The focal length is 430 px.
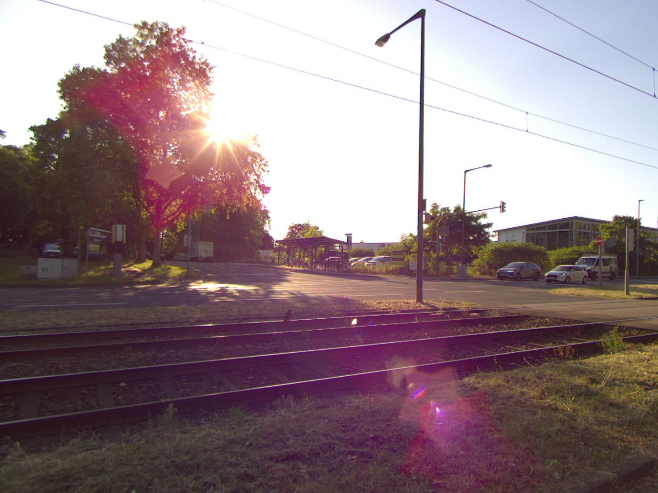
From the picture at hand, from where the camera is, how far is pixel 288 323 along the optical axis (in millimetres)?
10091

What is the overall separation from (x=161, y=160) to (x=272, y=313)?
33.9 meters

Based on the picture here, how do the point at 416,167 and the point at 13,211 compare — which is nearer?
the point at 416,167

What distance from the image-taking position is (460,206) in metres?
42.8

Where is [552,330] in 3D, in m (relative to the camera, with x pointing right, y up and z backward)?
(5.00, -1.82, -9.77)

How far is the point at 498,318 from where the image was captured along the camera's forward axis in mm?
12013

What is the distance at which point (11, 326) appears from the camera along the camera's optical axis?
26.1 ft

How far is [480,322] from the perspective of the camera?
10.8 meters

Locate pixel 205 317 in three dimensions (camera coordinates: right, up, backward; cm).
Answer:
(-289, -160, -994)

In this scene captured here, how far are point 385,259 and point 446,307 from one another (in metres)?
29.5

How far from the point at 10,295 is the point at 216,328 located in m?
10.6

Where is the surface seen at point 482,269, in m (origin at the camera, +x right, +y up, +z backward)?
(16.25, -2.37, -46.20)

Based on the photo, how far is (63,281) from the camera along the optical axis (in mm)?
22666

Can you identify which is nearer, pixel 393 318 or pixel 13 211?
pixel 393 318

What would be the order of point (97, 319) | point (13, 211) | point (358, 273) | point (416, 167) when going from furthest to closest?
point (13, 211) → point (358, 273) → point (416, 167) → point (97, 319)

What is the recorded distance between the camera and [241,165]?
38394 millimetres

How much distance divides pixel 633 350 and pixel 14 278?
85.0ft

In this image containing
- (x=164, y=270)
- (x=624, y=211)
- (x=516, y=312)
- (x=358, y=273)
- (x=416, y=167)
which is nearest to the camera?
(x=516, y=312)

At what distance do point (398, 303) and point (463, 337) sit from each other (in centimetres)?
510

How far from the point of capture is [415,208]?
15.0 meters

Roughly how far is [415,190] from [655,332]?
7870mm

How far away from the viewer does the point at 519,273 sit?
39.5 m

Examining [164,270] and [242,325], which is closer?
[242,325]
